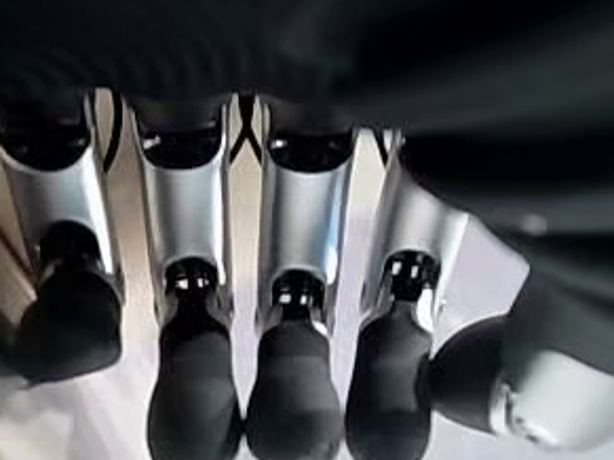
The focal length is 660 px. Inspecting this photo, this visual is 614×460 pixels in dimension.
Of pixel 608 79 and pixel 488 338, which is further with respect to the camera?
pixel 488 338

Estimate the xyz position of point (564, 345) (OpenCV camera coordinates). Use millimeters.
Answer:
(34, 15, 88)

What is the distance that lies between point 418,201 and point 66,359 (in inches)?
2.83

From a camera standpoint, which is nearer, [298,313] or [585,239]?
[585,239]

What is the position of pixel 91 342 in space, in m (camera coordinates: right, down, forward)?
(-0.040, 0.020, 0.118)

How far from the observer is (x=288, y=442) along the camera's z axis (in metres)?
0.118

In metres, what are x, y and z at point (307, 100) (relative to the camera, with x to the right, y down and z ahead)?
(0.000, -0.013, 0.075)

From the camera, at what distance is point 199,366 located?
0.123 m

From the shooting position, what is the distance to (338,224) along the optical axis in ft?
0.447

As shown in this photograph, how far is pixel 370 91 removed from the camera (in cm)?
6.9

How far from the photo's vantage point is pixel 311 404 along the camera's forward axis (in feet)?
0.397

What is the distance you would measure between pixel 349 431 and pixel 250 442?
19mm

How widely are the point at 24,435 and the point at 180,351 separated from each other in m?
0.040

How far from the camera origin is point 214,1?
6.6 centimetres

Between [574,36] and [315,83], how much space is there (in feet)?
0.082

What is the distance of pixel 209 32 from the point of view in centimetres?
7.0

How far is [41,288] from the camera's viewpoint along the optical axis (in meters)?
0.122

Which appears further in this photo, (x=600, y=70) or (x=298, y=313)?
(x=298, y=313)

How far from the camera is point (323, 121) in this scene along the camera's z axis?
0.124 meters
